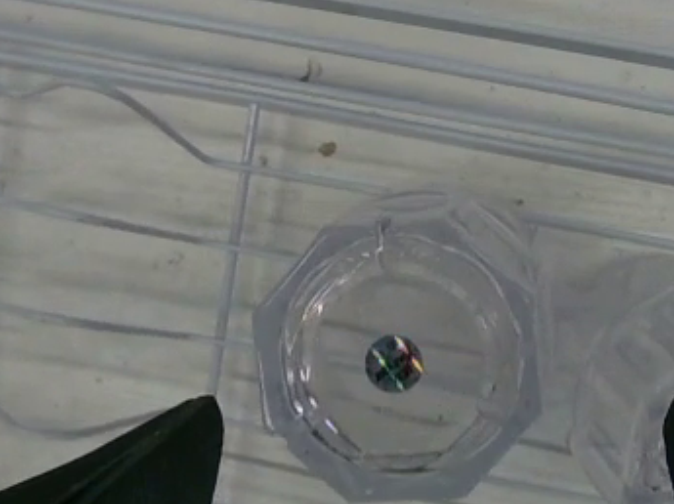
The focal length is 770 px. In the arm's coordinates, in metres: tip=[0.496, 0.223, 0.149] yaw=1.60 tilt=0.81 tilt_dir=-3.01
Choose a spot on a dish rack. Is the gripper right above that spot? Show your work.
Dish rack: at (73, 153)
Going straight down, the gripper lands at: (447, 367)
Gap right in the image ≈ -0.150 m
Gap up in the image ≈ 0.058 m
Image right, in the arm's axes = (cos(yaw), sin(yaw)) = (cos(1.60), sin(1.60)) = (-0.029, 1.000)
Image up, in the arm's axes = (-sin(yaw), cos(yaw)) = (-1.000, -0.029)
Move = gap right × image right + gap up × image up = -0.150 × (-0.029, 1.000) + 0.058 × (-1.000, -0.029) = (-0.054, -0.152) m
Target = tip + move = (0.496, 0.223) + (-0.054, -0.152) = (0.442, 0.071) m
Distance to move = √((-0.054)² + (-0.152)²) = 0.161 m
Lined up (within 0.02 m)? 0.161 ≥ 0.02, so no
